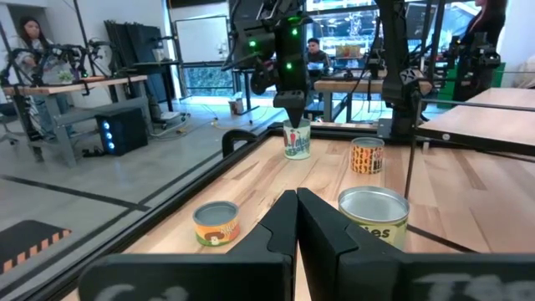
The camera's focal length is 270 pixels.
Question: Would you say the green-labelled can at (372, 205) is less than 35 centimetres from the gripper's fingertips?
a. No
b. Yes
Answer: b

